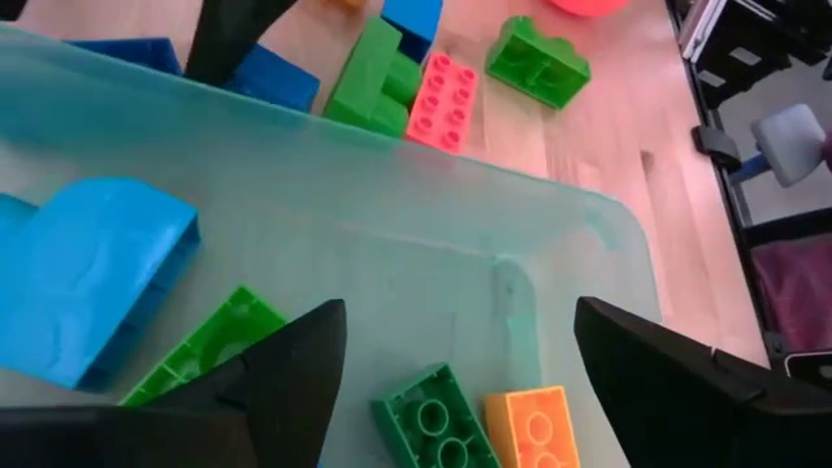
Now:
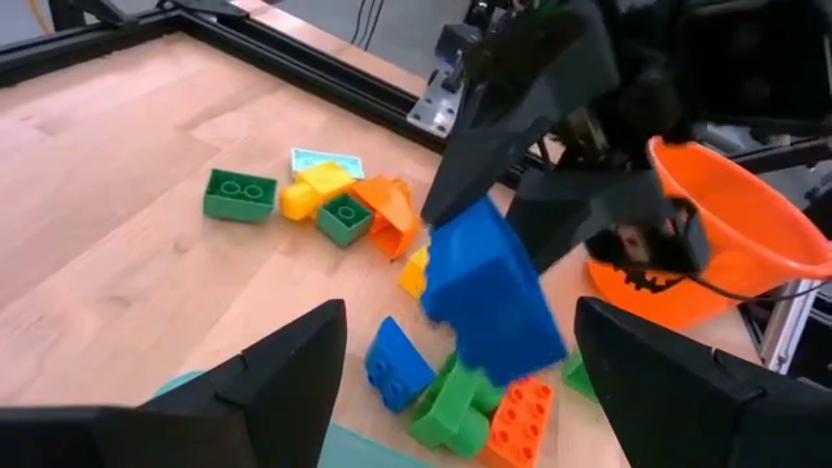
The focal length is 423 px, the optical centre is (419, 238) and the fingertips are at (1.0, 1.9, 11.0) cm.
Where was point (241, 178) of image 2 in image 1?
out of view
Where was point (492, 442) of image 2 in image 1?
[413, 130]
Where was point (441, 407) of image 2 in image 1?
[347, 94]
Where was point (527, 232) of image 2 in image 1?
out of view
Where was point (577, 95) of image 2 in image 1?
out of view
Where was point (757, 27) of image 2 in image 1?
out of view
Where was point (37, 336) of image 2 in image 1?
out of view
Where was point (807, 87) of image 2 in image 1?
out of view
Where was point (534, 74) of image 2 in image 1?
out of view
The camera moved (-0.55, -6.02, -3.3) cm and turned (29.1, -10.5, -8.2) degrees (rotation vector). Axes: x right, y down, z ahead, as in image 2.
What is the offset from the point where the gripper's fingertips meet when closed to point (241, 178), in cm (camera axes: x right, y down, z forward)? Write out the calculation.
In image 1: out of view, so can't triangulate
Depth by eye ≈ 31.4 cm
Right of the camera = (x - centre x) * depth / focal length = (241 - 419) * 31.4 / 423 = -13.2 cm
Down from the camera = (y - centre y) * depth / focal length = (178 - 238) * 31.4 / 423 = -4.5 cm
From the fingertips = (right, down, depth) - fingertips = (-13.2, -4.5, 31.4) - (1.0, 1.9, 11.0) = (-14.2, -6.4, 20.4) cm
If I closed now, would that point be between the fingertips? no
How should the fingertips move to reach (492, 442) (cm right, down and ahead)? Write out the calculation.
In image 1: (413, 130)
Lens distortion: small
Corrected for the turn = (413, 130) rotated by (-29.1, 10.5, 8.2) degrees = (493, 356)
Disparity in y = 356 - 442 = -86 px
Pixels from centre = 356 - 238 = 118 px
Depth = (focal length * move down - pixels from centre * move ahead) / disparity = (423 * (-6.02) - 118 * (-3.3)) / (-86) = (-2546.46 - (-389.4)) / (-86) = -2157.06 / (-86) = 25.1 cm
Right of the camera = (x - centre x) * depth / focal length = (492 - 419) * 25.1 / 423 = 4.3 cm
Down from the camera = (y - centre y) * depth / focal length = (442 - 238) * 25.1 / 423 = 12.1 cm
From the fingertips = (right, down, depth) - fingertips = (4.3, 12.1, 25.1) - (1.0, 1.9, 11.0) = (3.3, 10.2, 14.1) cm
If I closed now, would that point be between the fingertips? no
